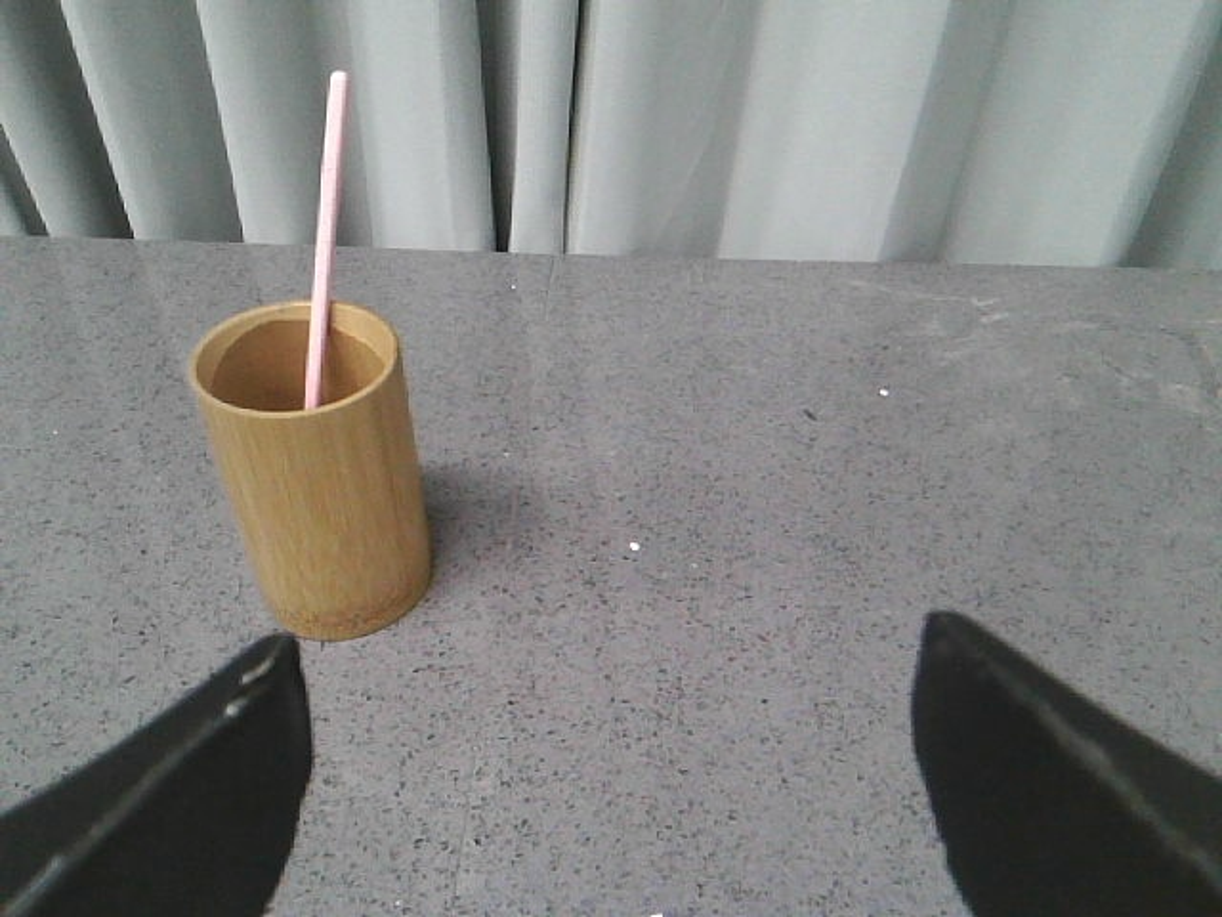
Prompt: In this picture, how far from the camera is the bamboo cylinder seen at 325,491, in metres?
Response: 0.360 metres

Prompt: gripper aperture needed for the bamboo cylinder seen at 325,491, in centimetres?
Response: 7.5 centimetres

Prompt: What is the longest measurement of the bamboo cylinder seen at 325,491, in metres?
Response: 0.147 metres

